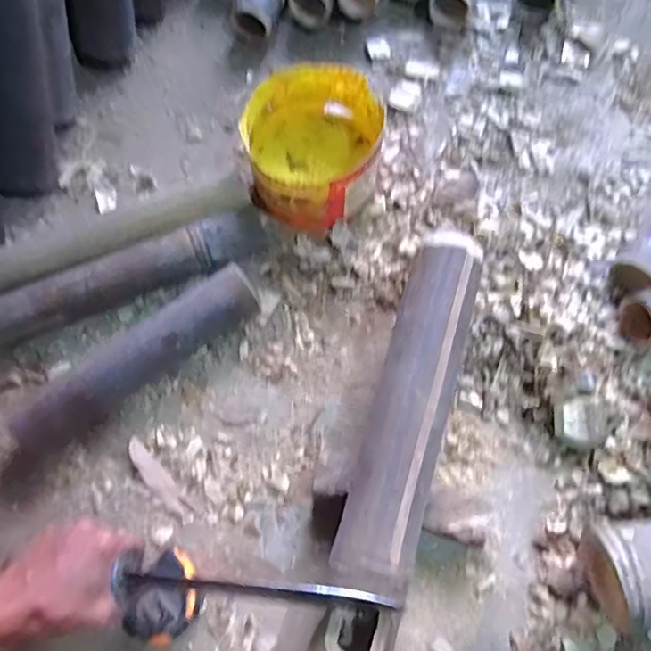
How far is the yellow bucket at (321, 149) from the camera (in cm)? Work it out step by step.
Opposite edges: (313, 63), (314, 236)
Real size ≈ 19.2 cm
Size in pixels = √((314 − 313)² + (236 − 63)²) = 173 px
Focal length ≈ 550 px
Distance = focal length × real size / size in pixels = 550 × 19.2 / 173 = 61.0 cm
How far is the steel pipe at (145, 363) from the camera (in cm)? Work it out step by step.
Opposite edges: (15, 442), (248, 280)
Real size ≈ 29.1 cm
Size in pixels = √((248 − 15)² + (442 − 280)²) = 284 px
Distance = focal length × real size / size in pixels = 550 × 29.1 / 284 = 56.4 cm
